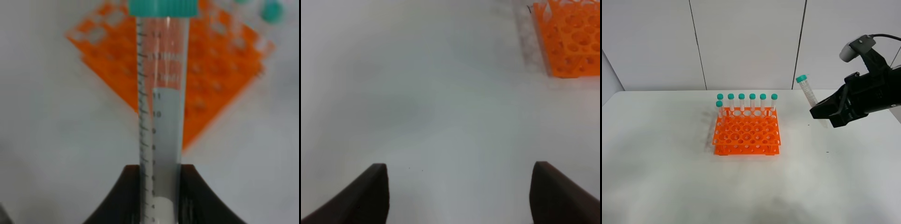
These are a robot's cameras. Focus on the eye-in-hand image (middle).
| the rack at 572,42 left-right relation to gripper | Right |
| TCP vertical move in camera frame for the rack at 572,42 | Up |
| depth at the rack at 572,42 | 403 mm |
